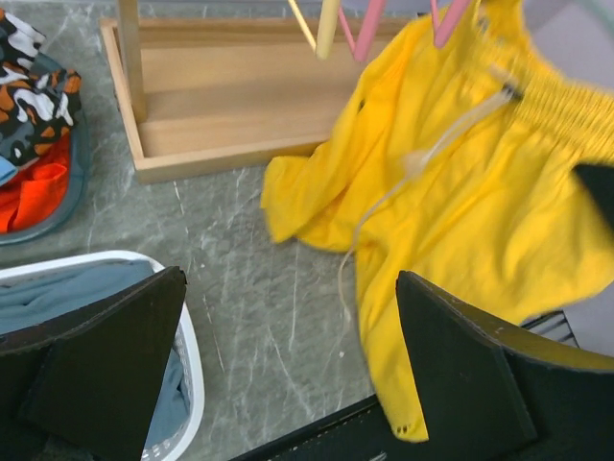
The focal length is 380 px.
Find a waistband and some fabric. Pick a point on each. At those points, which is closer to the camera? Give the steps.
Waistband: at (570, 109), depth ≈ 32.8 cm
Fabric: at (35, 192), depth ≈ 41.7 cm
Comparison: 32.8 < 41.7
Answer: waistband
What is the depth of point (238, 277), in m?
0.55
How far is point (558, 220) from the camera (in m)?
0.35
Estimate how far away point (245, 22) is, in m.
0.61
